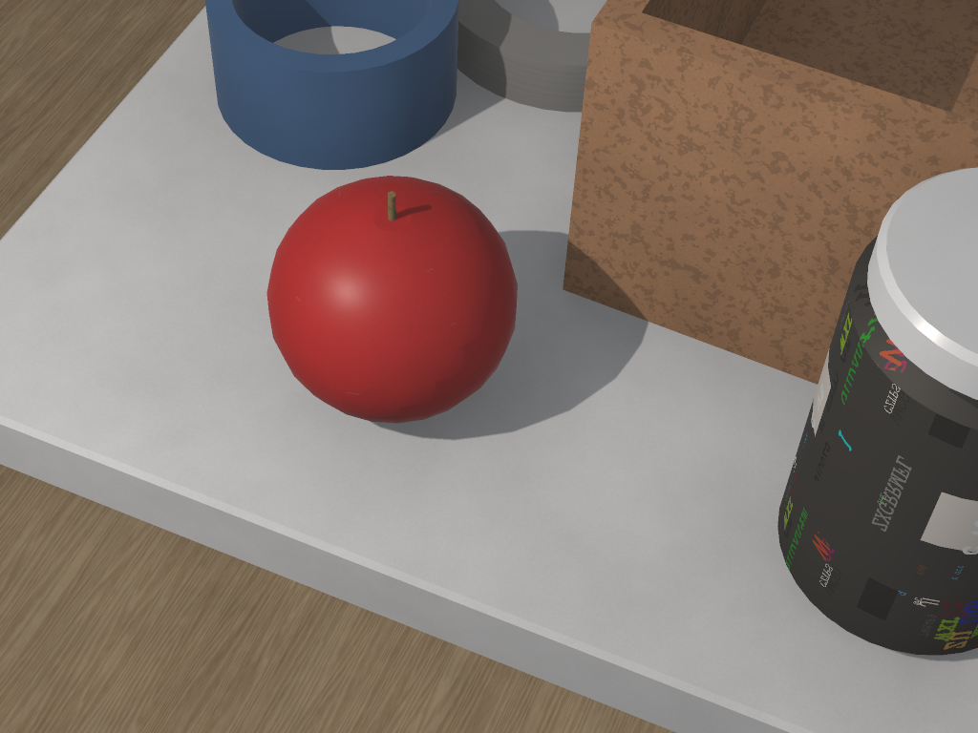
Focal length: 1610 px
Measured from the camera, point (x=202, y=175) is 24 inches away.
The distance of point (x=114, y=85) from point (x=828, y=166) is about 63 inches.
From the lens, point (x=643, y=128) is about 20 inches away.
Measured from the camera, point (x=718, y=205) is 20 inches away.
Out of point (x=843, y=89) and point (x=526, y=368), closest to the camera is point (x=843, y=89).
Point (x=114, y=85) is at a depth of 77 inches.
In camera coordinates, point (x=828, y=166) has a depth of 19 inches.
